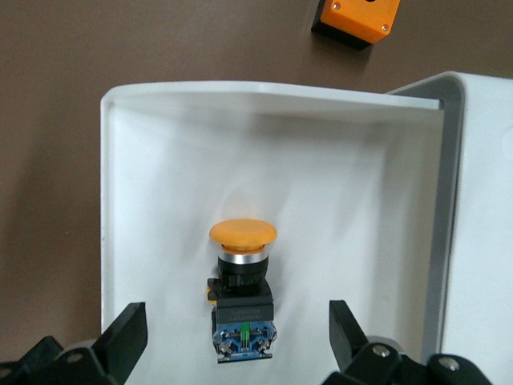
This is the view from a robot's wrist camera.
How far away from the viewer does the button @ (243, 290) sit? (Unit: inches) Round it. Return JSON. Answer: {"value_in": 7}
